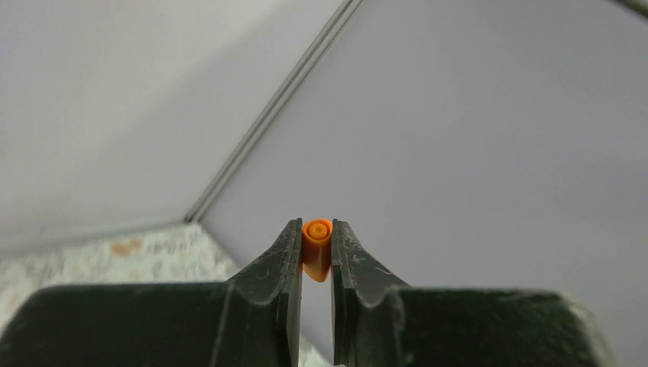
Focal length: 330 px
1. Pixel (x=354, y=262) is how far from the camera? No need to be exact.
It's about 0.09 m away.
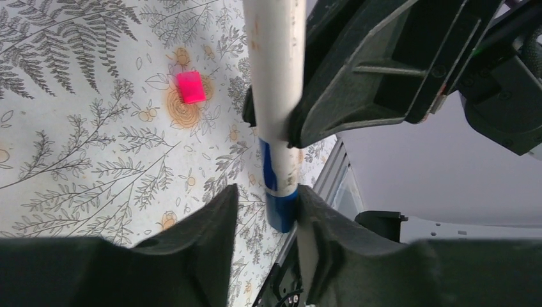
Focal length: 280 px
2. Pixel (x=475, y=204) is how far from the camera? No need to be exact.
It's about 0.62 m away.
